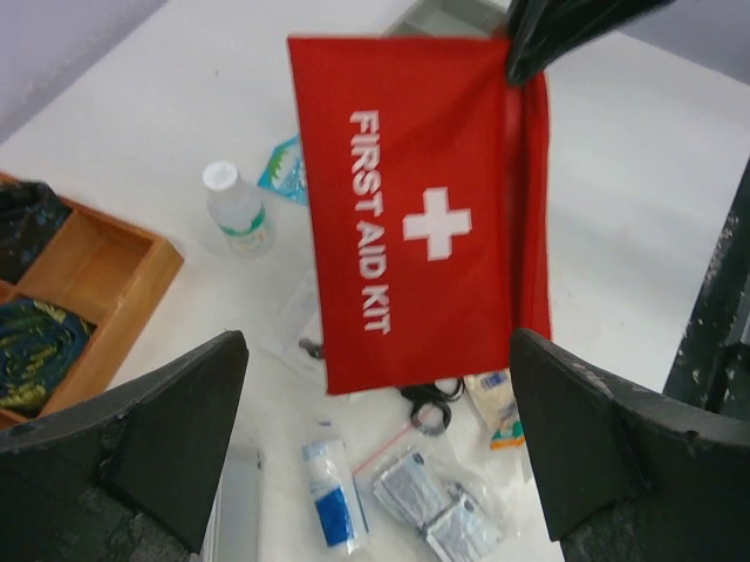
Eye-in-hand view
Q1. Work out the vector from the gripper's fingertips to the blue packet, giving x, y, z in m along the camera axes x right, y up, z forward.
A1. (-0.096, 0.122, 0.314)

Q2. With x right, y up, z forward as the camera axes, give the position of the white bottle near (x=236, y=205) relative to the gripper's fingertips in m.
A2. (-0.118, 0.081, 0.226)

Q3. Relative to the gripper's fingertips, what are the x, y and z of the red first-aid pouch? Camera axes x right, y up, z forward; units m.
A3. (0.025, 0.084, 0.084)

